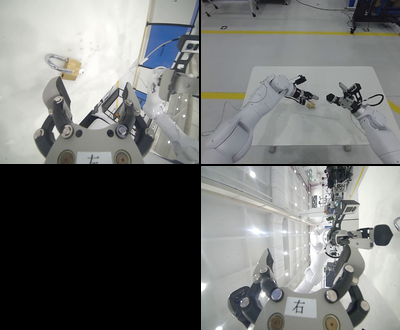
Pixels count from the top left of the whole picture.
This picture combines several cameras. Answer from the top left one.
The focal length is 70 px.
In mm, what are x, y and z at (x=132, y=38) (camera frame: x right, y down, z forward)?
(178, -217, 363)

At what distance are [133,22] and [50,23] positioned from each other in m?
0.344

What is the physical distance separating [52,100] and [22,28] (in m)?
0.105

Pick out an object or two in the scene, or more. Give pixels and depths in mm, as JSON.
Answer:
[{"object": "silver shackle", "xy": [52, 61], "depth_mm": 134}, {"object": "brass padlock", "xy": [71, 69], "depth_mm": 156}, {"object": "small silver key", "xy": [81, 72], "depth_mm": 196}]

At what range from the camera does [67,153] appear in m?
0.048

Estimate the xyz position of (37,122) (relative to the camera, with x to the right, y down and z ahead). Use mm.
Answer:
(-136, 93, 162)

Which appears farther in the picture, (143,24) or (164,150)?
(164,150)

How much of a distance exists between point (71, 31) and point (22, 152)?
0.308 meters

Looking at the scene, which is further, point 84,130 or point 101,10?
point 101,10

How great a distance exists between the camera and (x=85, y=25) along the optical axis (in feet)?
0.506

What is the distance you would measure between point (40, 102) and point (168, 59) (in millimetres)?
2980

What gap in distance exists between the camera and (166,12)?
1563mm

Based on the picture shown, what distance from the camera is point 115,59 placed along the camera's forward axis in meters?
0.317

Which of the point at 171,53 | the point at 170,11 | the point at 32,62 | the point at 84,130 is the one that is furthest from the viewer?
the point at 171,53

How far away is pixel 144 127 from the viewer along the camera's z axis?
0.240 ft

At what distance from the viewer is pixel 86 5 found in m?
0.137

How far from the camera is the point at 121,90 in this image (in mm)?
2713

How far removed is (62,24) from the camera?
123 mm
